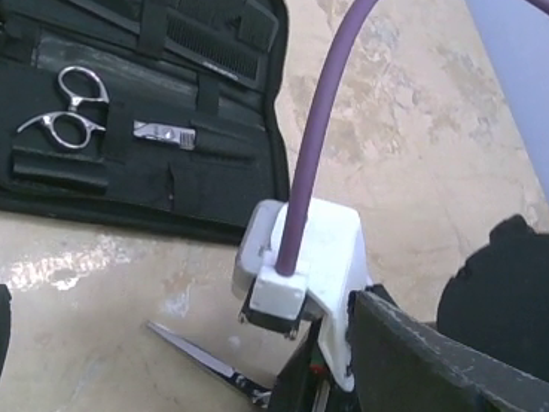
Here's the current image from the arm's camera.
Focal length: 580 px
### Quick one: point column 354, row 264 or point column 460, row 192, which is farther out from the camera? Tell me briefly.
I'd go with point column 460, row 192.

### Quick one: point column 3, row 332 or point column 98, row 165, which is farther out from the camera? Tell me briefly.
I'd go with point column 98, row 165.

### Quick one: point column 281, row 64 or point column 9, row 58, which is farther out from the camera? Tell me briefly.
I'd go with point column 281, row 64.

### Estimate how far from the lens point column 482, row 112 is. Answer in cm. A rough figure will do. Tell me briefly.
Point column 482, row 112 sits about 70 centimetres away.

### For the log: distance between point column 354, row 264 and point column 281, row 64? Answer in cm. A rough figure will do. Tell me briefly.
~25 centimetres

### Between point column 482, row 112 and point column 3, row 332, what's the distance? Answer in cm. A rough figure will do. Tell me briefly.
About 66 centimetres apart.

